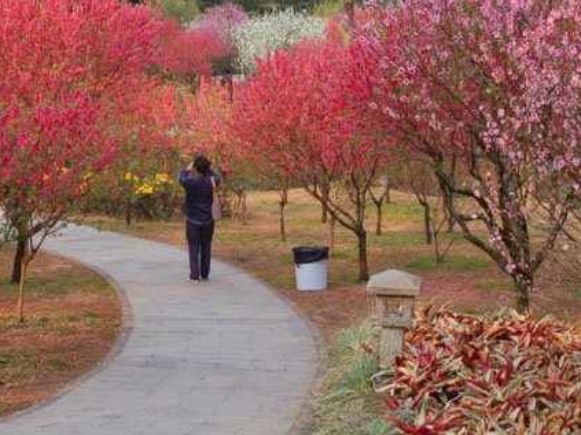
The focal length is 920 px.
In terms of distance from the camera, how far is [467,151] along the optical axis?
34.2ft

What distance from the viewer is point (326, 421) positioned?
7144 millimetres

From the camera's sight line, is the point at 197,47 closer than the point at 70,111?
No

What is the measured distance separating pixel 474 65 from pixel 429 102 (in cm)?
64

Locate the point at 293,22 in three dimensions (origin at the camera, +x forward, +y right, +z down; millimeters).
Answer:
(42552, 129, -9074)

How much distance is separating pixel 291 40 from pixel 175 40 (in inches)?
206

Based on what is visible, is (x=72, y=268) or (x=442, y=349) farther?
(x=72, y=268)

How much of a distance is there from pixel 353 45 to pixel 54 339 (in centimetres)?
512

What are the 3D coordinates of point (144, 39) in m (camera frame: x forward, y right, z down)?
(18.09, -2.85, -3.50)

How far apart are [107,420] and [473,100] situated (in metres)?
4.88

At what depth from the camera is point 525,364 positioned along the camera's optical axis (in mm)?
7447

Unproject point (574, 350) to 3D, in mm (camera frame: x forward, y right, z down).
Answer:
(7652, 2400, 1126)

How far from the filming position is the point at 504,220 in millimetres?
9599

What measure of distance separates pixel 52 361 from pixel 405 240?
10.2 metres

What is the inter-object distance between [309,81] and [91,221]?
982 centimetres

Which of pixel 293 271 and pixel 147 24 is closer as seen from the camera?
pixel 293 271

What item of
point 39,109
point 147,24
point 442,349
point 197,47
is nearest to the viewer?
point 442,349

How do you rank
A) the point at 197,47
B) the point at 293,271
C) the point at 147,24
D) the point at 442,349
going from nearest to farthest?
the point at 442,349, the point at 293,271, the point at 147,24, the point at 197,47

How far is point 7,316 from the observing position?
11.7 metres

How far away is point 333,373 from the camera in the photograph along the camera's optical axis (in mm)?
8480

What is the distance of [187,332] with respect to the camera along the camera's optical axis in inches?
407

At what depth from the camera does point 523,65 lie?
7.27m

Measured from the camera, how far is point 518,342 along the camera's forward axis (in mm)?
7934
